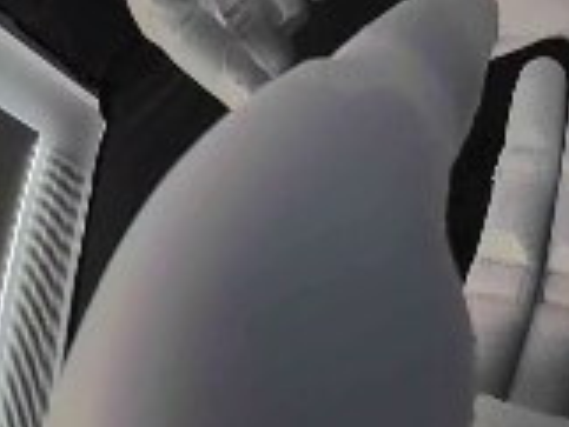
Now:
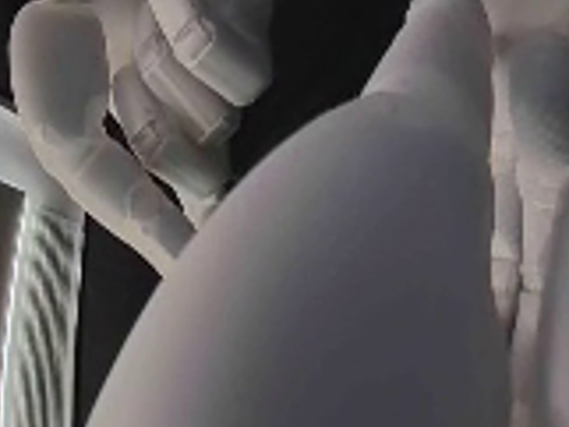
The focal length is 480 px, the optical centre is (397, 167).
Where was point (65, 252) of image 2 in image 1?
[73, 198]
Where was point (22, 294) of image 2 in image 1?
[26, 234]
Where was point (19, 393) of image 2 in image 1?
[13, 329]
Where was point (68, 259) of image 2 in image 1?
[75, 204]
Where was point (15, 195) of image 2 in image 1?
[29, 135]
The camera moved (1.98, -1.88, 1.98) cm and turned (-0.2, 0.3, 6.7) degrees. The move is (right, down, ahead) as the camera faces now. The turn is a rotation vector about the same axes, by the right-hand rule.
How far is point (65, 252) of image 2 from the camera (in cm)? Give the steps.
Match in image 1: (73, 198)
Lens distortion: too large to triangulate
Depth ≈ 115.7 cm
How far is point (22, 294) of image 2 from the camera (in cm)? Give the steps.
Match in image 1: (26, 234)
Lens distortion: too large to triangulate
Depth ≈ 102.2 cm
